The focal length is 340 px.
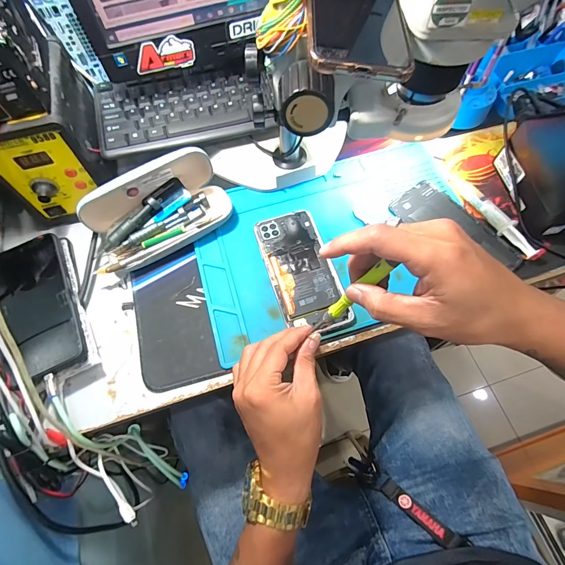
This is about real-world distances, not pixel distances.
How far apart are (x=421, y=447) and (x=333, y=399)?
0.561 meters

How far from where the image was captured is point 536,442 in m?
0.926

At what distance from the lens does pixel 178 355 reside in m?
0.365

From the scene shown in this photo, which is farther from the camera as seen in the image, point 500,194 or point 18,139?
point 500,194

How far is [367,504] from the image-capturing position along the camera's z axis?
1.433 feet

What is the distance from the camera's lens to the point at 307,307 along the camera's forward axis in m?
0.373

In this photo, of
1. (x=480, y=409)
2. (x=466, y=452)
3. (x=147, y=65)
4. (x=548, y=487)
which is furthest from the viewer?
(x=480, y=409)

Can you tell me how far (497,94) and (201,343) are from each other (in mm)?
519

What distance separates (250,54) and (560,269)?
16.59 inches

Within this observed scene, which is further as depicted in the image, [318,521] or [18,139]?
[318,521]

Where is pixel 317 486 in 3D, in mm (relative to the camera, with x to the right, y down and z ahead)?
(50, 295, 489)

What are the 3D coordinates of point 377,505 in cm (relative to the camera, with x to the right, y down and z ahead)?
(12.2, 28.7, 43.4)

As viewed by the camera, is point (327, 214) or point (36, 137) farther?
point (327, 214)

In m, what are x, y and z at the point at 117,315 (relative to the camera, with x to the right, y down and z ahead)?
(-0.189, 0.038, 0.387)

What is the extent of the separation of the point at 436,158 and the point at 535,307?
31.3 centimetres

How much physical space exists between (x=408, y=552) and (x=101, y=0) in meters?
0.687

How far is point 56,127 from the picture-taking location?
1.094 feet

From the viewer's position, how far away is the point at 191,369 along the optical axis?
358mm

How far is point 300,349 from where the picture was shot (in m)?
0.324

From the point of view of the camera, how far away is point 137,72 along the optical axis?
0.409 meters

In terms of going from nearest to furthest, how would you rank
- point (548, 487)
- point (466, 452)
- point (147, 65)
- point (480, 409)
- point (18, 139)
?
point (18, 139) < point (147, 65) < point (466, 452) < point (548, 487) < point (480, 409)

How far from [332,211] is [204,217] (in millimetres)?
164

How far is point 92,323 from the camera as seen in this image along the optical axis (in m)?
0.382
